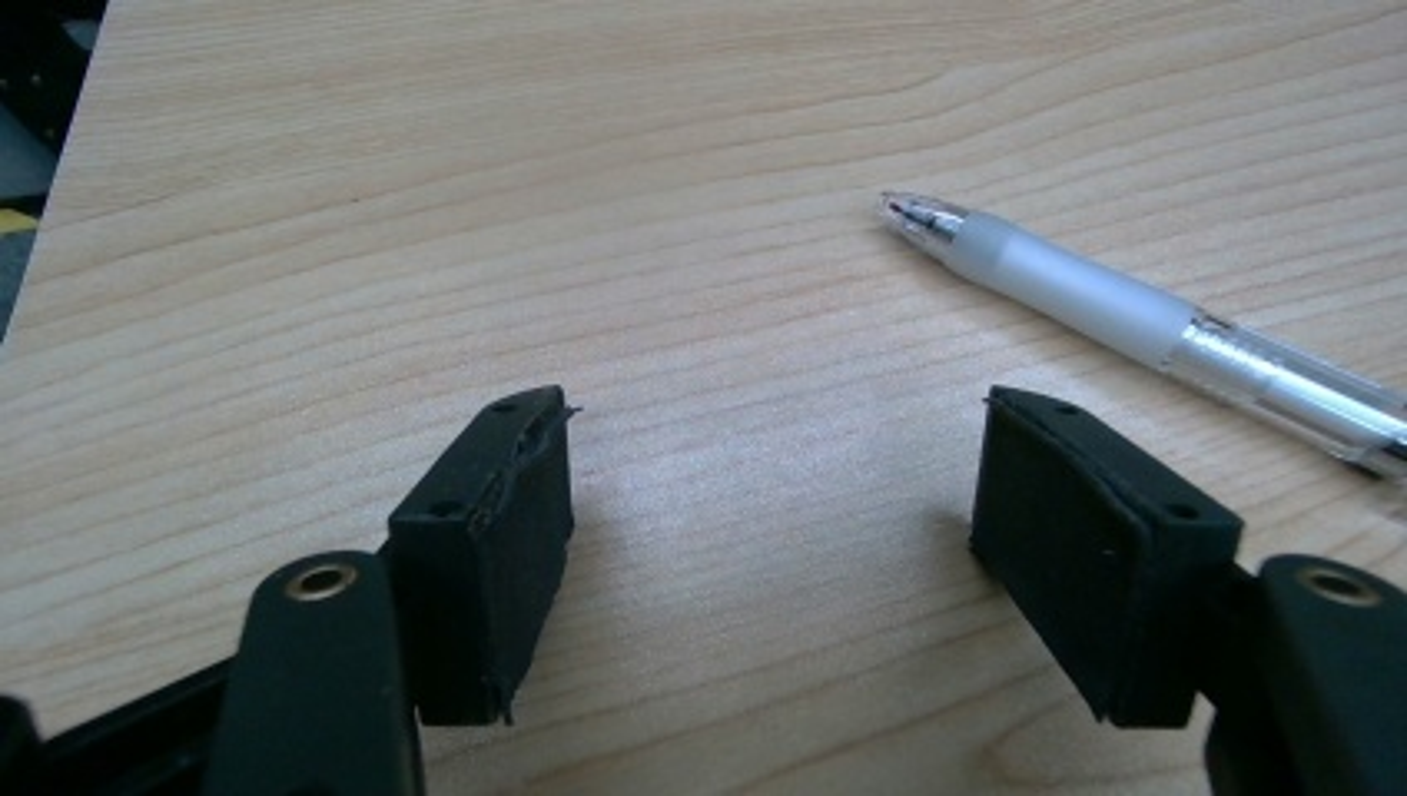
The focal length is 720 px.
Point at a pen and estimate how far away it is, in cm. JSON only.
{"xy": [1325, 406], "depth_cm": 10.9}
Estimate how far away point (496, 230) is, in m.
0.138
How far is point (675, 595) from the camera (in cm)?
10.3
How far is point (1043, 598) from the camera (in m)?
0.080
